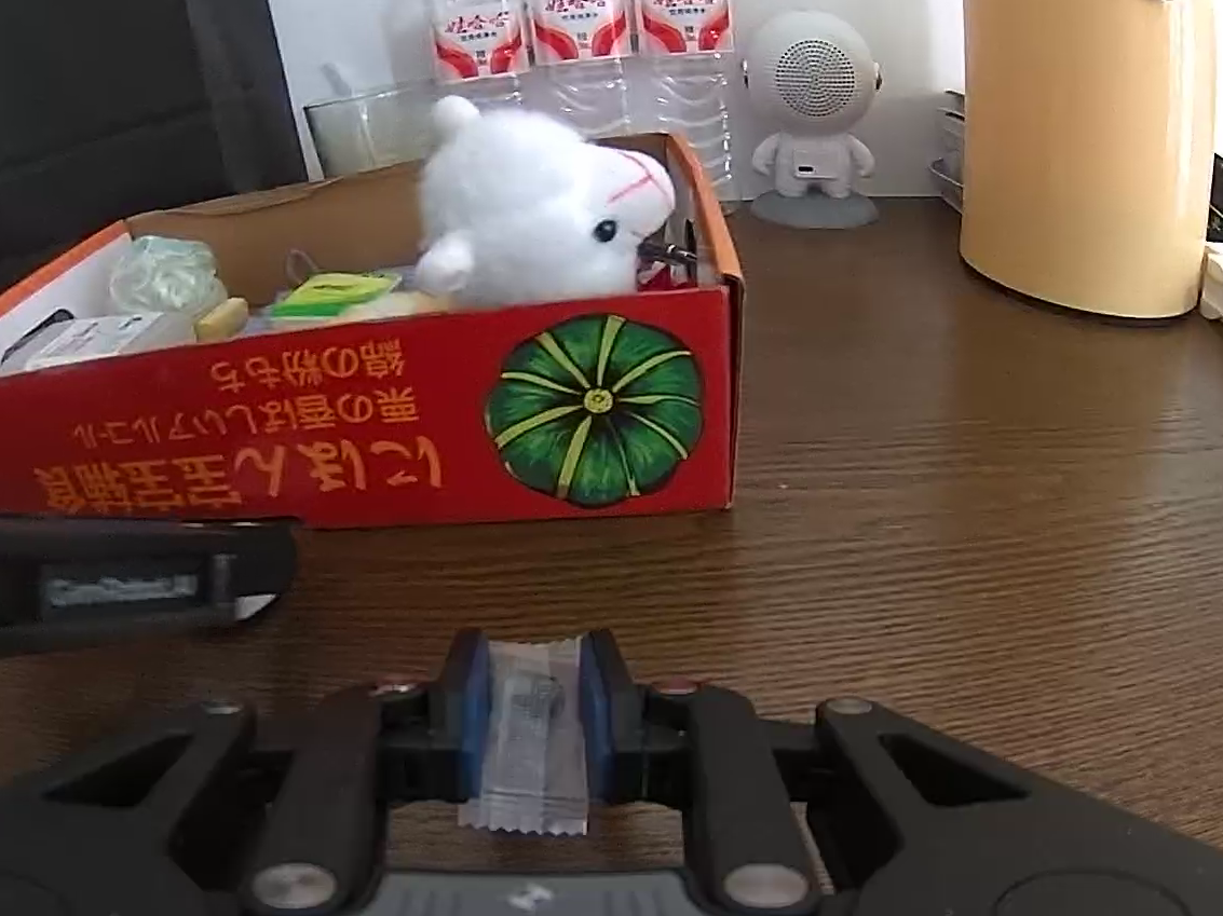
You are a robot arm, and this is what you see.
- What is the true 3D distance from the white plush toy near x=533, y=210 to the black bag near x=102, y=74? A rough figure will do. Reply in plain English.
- About 15 inches, straight-line.
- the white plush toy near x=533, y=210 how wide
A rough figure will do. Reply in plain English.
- The white plush toy near x=533, y=210: about 2 inches.
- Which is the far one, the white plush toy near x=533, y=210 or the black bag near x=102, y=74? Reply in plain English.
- The black bag is further.
